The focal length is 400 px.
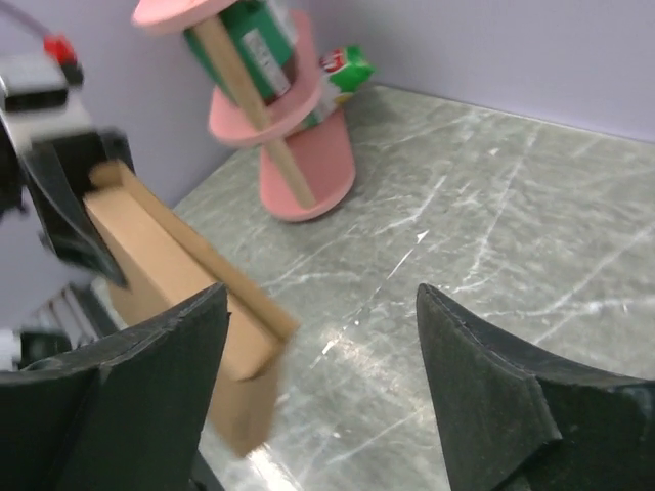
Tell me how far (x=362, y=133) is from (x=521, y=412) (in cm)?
76.4

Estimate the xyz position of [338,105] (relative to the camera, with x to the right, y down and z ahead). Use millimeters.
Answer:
(6, -267, 780)

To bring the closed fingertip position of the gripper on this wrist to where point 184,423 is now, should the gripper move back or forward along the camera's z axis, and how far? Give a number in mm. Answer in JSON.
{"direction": "back", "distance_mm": 43}

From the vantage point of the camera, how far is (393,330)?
522 mm

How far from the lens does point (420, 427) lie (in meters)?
0.444

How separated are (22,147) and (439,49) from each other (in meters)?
0.651

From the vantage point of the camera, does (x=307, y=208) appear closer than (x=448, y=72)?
Yes

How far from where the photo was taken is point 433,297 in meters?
0.126

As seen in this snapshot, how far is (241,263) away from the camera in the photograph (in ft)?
2.256

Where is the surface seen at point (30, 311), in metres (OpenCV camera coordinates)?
(-0.595, 0.133, 0.777)

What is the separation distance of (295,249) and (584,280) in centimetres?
41.2

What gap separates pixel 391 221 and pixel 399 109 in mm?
283

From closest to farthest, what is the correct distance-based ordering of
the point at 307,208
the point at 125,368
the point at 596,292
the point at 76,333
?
the point at 125,368
the point at 596,292
the point at 307,208
the point at 76,333

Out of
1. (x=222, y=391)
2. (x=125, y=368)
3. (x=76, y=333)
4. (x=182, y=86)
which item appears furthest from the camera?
(x=182, y=86)

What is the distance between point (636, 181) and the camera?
20.96 inches

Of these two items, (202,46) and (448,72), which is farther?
(448,72)

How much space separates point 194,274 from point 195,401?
0.169 meters

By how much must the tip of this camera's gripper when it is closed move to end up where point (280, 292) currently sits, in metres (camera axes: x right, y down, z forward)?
(-0.078, 0.057, 0.472)

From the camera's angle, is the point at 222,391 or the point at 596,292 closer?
the point at 222,391

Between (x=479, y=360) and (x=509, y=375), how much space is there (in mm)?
14

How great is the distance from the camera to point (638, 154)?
55.5 centimetres

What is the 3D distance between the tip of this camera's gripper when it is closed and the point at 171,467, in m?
0.072

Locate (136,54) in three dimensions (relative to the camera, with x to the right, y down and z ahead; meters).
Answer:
(-0.358, -0.340, 0.718)

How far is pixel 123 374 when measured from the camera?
7.6 centimetres

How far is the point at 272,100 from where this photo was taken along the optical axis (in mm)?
575

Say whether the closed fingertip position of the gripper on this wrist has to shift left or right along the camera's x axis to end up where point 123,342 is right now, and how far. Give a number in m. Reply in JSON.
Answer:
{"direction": "left", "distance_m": 0.042}

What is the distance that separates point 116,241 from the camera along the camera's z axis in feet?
0.951
